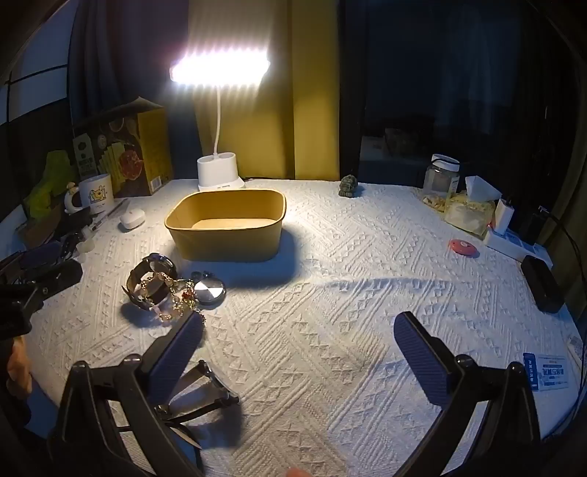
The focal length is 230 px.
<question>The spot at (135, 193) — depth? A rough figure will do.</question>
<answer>The spot at (135, 193) is at a depth of 461 millimeters.</answer>
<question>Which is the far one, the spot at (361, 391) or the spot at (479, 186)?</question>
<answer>When the spot at (361, 391) and the spot at (479, 186) are compared by camera distance, the farther is the spot at (479, 186).</answer>
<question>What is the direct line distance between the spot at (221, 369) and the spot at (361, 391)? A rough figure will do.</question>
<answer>The real-world distance between the spot at (221, 369) and the spot at (361, 391) is approximately 124 millimeters.</answer>
